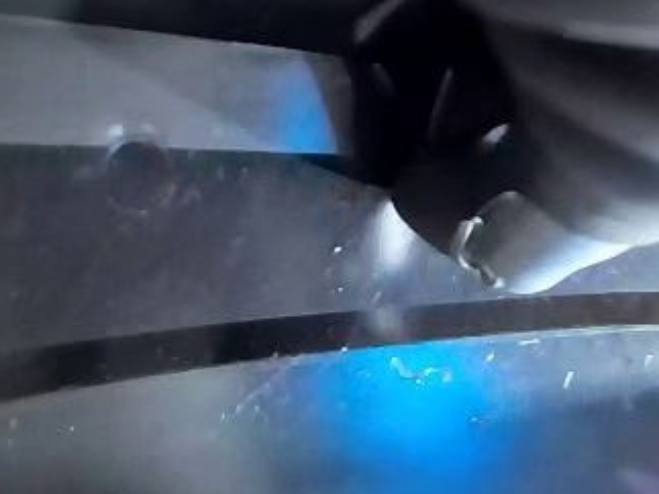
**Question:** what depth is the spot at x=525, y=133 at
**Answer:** About 6.9 cm.

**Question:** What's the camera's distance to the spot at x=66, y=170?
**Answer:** About 8.8 cm.

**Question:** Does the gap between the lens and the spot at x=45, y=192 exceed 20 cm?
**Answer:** No.

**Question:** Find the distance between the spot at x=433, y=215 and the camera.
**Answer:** About 9.0 cm.

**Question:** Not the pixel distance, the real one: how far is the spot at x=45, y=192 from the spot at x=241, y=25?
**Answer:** About 3.6 cm.

